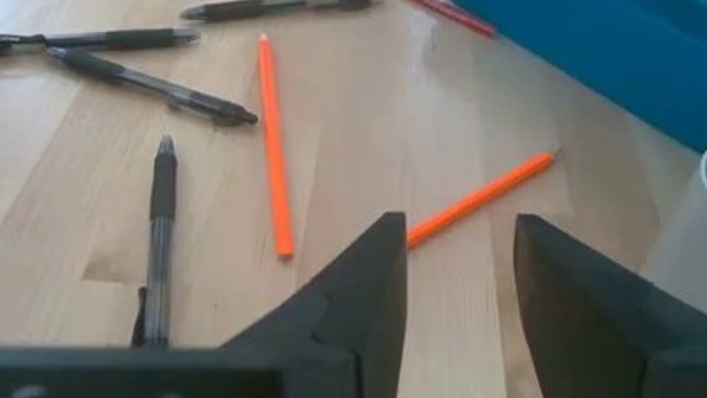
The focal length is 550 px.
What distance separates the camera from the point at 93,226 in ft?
0.895

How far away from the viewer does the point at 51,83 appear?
330 millimetres

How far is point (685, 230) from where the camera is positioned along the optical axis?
0.216m

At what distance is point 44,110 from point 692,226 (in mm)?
332

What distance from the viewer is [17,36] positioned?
13.46 inches

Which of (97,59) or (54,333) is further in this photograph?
(97,59)

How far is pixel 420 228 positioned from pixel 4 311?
18.5 centimetres

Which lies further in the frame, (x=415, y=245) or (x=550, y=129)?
(x=550, y=129)

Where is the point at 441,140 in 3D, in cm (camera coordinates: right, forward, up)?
(5.2, 31.6, 3.4)

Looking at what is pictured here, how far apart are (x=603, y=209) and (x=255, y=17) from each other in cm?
25.9

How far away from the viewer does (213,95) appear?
331mm

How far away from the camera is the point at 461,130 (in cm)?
32.3

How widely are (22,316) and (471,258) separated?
7.84 inches

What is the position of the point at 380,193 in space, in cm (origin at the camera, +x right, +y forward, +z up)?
(1.5, 29.2, 0.3)

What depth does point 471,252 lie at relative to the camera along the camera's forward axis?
0.272 meters

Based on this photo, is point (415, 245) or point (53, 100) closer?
point (415, 245)

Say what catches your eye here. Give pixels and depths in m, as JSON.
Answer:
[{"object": "scattered pens", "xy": [152, 81], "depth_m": 0.327}]

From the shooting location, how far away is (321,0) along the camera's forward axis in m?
0.385
